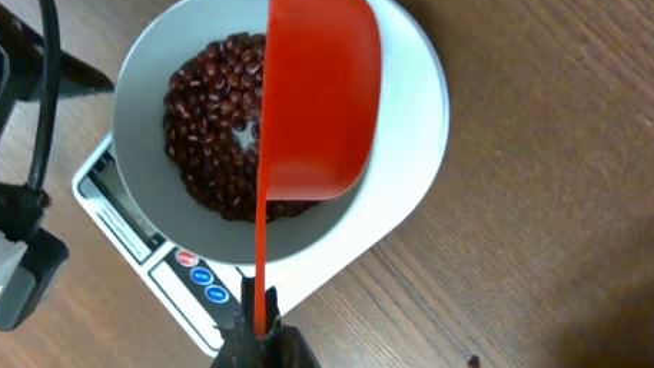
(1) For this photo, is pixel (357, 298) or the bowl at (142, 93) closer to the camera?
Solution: bowl at (142, 93)
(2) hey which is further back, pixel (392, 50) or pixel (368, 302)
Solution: pixel (368, 302)
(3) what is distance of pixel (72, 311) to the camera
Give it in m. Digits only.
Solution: 0.319
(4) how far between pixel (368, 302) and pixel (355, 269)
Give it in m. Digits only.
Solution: 0.022
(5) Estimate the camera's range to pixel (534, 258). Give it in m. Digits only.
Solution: 0.273
